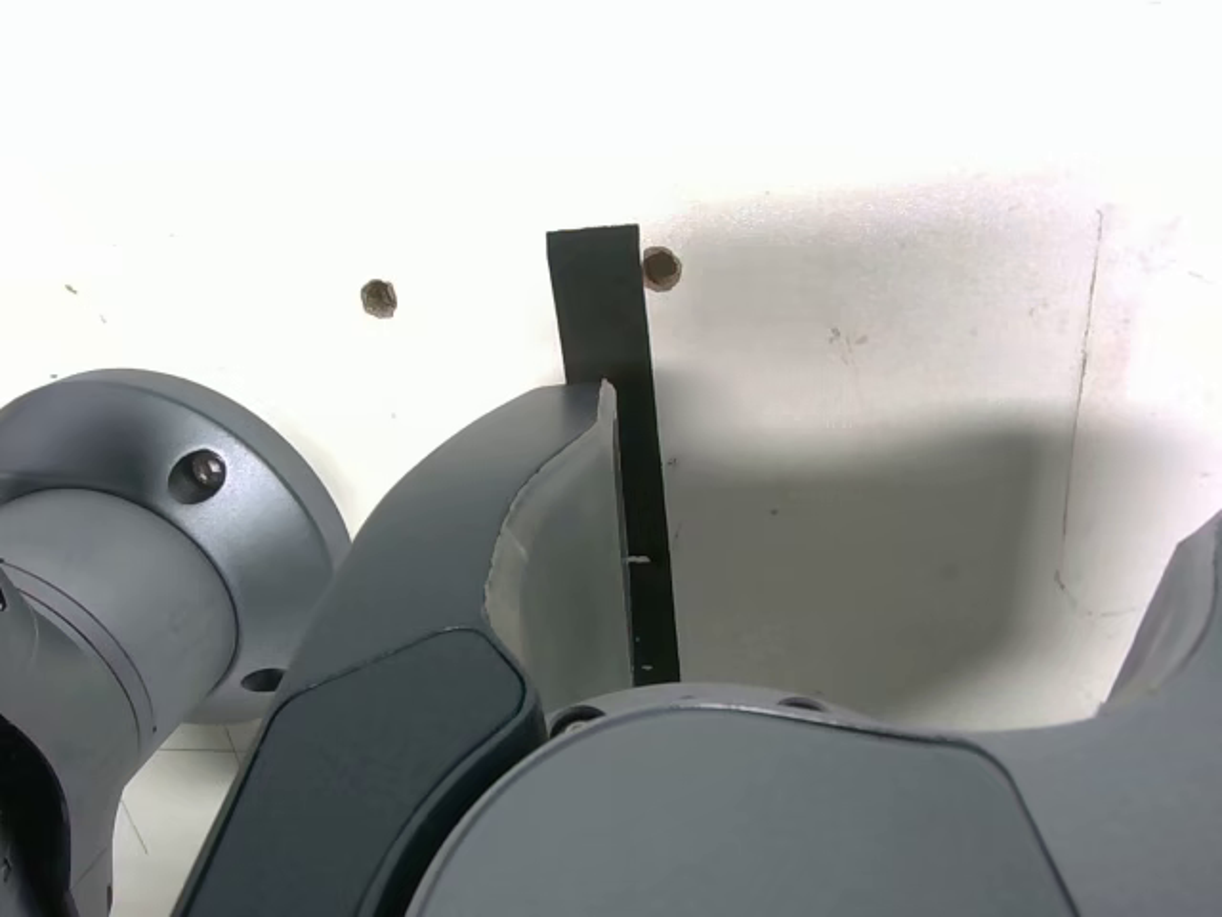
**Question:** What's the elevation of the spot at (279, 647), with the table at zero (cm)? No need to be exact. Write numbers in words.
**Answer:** Two centimetres.

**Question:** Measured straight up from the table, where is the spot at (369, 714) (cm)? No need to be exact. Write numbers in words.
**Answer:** Eleven centimetres.

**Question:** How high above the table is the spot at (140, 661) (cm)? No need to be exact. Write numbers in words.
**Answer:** Five centimetres.

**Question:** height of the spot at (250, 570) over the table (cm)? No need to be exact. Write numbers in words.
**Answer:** Two centimetres.

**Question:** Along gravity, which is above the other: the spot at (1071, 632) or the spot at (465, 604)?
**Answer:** The spot at (465, 604).

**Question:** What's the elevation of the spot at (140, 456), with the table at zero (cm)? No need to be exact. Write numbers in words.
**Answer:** Two centimetres.

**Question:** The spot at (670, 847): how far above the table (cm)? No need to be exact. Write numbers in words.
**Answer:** Thirteen centimetres.

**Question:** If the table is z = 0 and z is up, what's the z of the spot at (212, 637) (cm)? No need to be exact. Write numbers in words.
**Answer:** Three centimetres.

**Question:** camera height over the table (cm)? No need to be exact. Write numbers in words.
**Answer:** Sixteen centimetres.

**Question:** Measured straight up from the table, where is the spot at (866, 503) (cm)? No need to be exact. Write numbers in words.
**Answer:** Zero centimetres.

